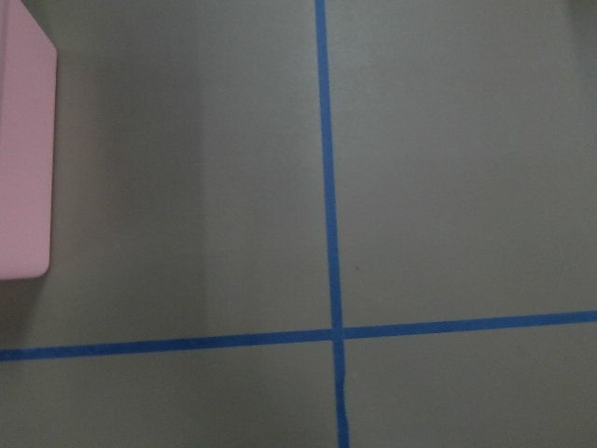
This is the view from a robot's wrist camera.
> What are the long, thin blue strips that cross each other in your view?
Strips of blue tape
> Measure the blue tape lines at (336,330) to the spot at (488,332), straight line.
13.6 cm.
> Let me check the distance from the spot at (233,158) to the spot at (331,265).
13.5 cm.
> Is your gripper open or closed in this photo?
Can't tell; no gripper is clearly visible
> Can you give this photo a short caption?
Crossed blue tape on a grey surface beside a pink object
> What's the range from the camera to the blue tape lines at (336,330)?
38.1 cm.
